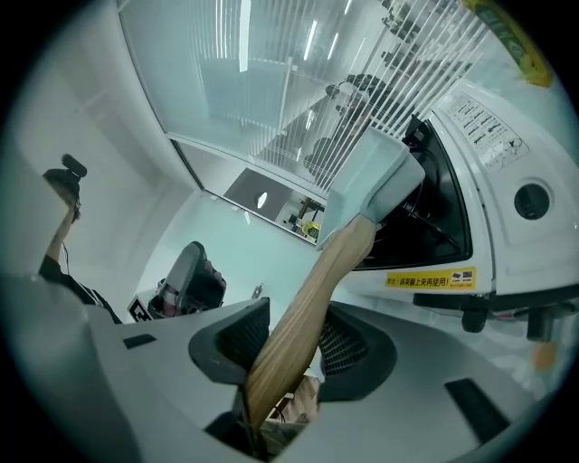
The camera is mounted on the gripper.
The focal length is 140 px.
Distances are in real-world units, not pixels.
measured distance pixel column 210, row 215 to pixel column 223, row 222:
0.7 ft.
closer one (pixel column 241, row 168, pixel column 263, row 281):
Pixel column 263, row 281.
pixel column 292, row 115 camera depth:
1.5 ft.
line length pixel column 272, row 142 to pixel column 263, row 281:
4.5 ft.
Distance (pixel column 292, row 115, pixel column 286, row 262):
4.6 ft.
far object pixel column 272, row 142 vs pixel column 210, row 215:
Pixel column 210, row 215.
